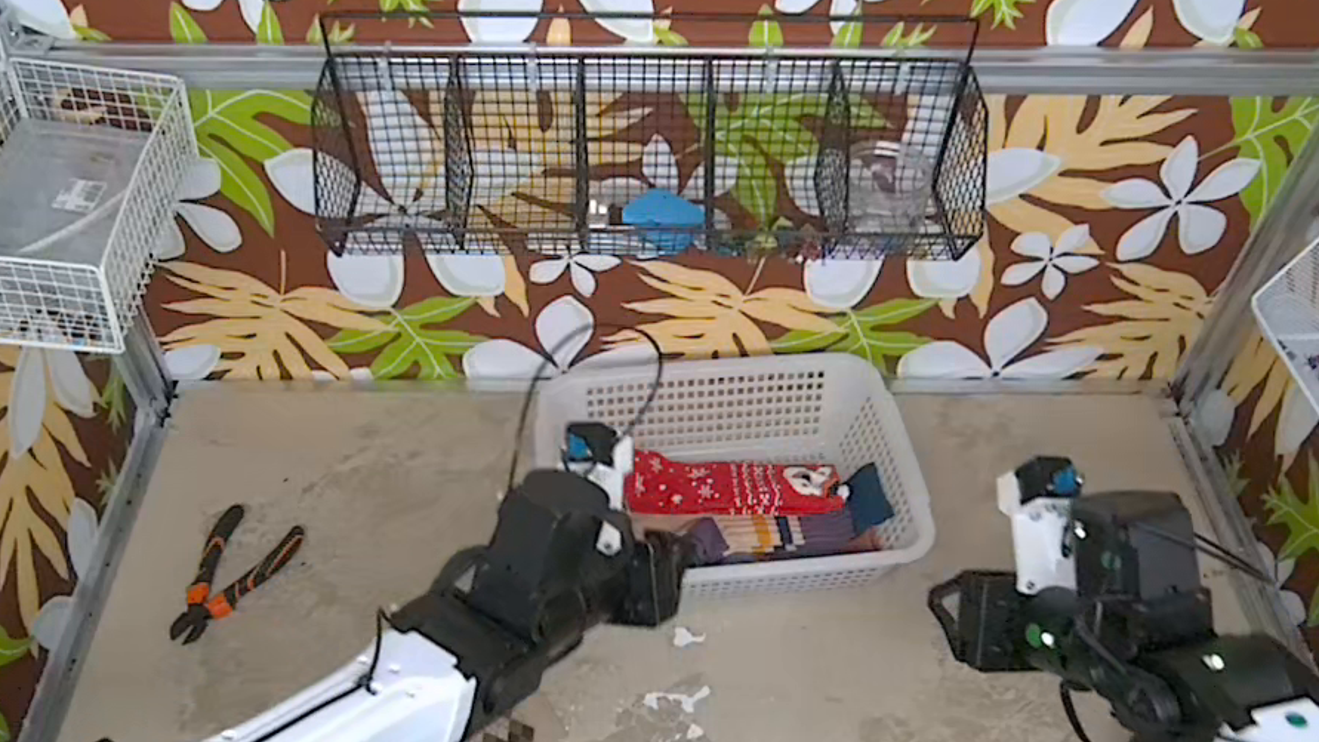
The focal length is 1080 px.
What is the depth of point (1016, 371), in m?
1.261
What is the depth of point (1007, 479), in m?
0.762
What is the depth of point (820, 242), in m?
0.958
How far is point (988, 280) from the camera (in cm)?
116.1
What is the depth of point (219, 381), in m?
1.258
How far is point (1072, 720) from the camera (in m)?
0.710
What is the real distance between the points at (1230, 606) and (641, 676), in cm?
57.8
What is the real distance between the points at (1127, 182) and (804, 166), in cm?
32.9
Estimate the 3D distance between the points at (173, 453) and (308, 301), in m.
0.225
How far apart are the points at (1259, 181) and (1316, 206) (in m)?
0.057
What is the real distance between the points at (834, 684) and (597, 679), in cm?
21.8
